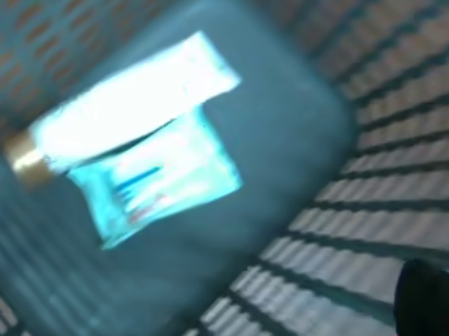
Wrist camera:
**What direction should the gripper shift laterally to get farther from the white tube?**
Left.

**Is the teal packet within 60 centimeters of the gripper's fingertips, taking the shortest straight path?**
Yes.

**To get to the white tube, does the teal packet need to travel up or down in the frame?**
Up.

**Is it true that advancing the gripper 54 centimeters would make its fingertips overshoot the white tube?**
Yes.

